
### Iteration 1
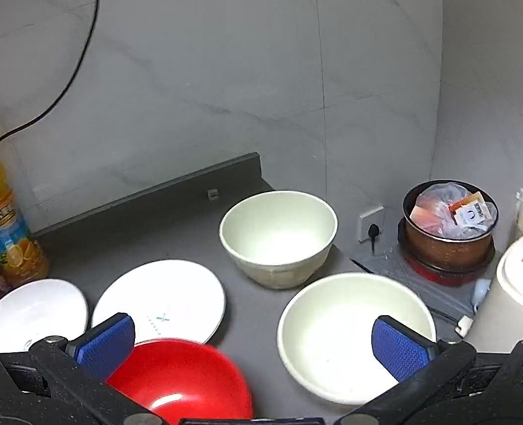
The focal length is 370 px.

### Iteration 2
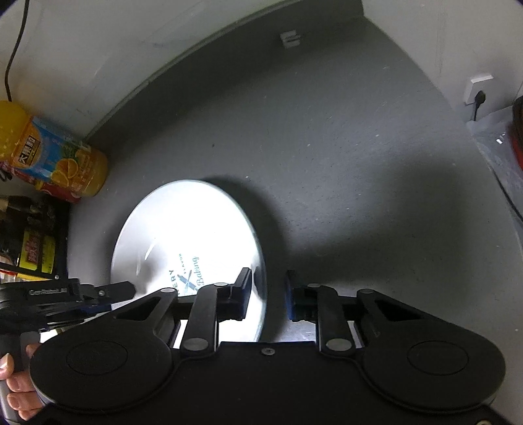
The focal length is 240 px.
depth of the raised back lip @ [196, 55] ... 26.8 cm
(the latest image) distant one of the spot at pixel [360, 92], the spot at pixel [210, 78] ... The spot at pixel [210, 78]
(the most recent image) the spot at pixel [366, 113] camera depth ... 15.4 cm
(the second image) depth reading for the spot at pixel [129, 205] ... 23.8 cm
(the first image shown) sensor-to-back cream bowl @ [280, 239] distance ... 53.0 cm
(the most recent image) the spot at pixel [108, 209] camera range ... 25.9 cm
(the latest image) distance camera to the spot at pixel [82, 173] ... 27.2 cm
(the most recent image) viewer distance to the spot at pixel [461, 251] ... 10.9 cm
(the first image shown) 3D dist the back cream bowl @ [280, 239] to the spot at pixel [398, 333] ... 42.4 cm
